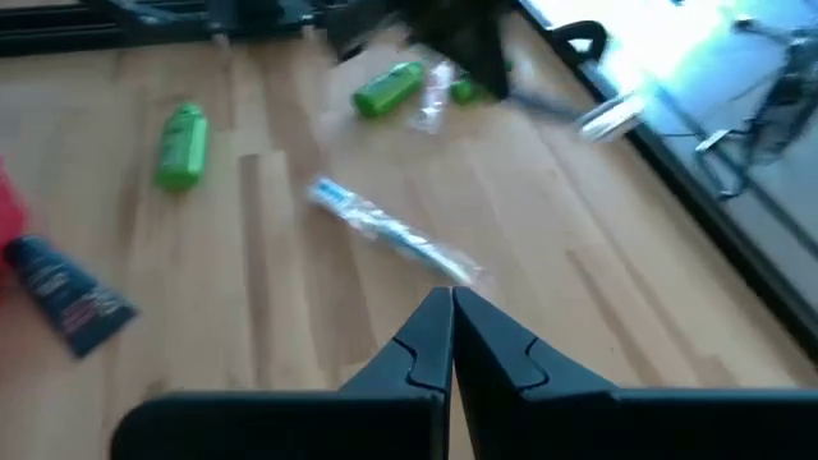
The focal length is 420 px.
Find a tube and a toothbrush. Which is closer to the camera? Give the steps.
Tube: pixel (70, 297), depth ~ 29.4 cm
Toothbrush: pixel (390, 234), depth ~ 35.9 cm
Comparison: 29.4 < 35.9
Closer to the camera: tube
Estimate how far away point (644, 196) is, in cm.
41.1
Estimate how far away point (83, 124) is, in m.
0.42
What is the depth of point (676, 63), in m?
2.16
